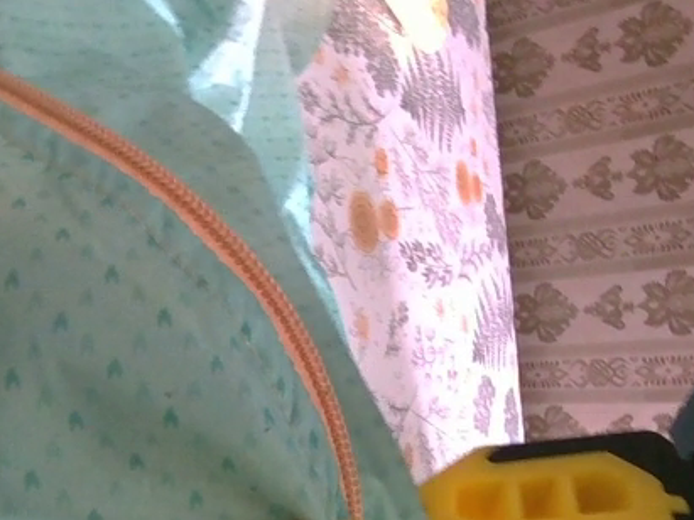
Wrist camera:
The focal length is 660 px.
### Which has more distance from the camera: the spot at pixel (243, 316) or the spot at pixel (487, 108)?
The spot at pixel (487, 108)

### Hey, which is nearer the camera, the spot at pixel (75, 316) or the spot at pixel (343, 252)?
The spot at pixel (75, 316)

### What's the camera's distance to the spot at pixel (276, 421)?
87 millimeters

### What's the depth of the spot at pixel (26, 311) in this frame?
95 millimeters

